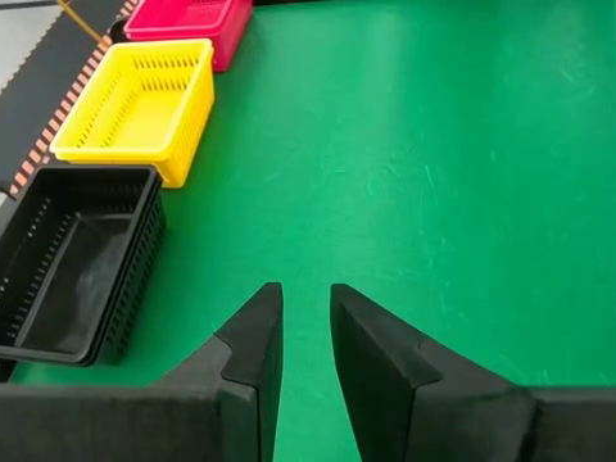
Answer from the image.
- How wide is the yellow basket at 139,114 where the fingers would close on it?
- About 12 cm
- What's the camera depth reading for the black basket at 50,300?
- About 34 cm
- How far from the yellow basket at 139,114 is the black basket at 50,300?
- About 22 cm
